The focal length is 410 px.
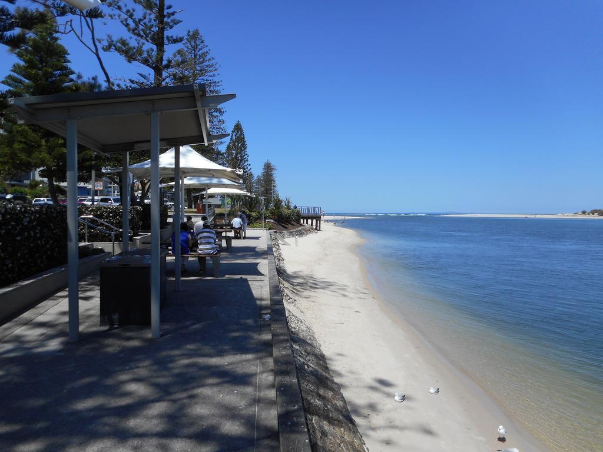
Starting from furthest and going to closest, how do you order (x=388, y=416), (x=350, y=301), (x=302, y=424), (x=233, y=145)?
(x=233, y=145)
(x=350, y=301)
(x=388, y=416)
(x=302, y=424)

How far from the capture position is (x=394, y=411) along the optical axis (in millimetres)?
4793

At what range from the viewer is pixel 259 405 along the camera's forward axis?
2.93 meters

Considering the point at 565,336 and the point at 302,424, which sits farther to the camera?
the point at 565,336

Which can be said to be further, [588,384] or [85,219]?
[85,219]

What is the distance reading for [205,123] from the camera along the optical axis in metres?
5.04

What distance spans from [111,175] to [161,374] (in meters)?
16.3

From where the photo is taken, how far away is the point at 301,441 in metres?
2.45

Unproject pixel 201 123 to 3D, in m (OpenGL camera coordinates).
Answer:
(-1.20, 1.23, -4.95)

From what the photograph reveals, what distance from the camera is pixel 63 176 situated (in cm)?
1236

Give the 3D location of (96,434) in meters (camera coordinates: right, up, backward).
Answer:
(-1.27, -1.29, -2.56)

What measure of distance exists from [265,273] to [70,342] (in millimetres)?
4178

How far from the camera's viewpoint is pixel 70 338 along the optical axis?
4.07 m

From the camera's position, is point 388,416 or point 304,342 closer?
point 388,416

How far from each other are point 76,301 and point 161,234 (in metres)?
8.05

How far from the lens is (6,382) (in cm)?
322

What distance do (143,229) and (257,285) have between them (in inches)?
296

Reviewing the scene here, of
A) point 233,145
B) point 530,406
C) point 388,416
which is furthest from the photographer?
point 233,145

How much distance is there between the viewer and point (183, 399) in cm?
297

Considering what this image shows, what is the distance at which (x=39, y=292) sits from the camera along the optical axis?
548cm

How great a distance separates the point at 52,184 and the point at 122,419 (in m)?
11.3

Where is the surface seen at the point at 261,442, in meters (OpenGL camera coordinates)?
(-0.24, -1.32, -2.52)

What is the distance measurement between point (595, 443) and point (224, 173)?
25.2 feet
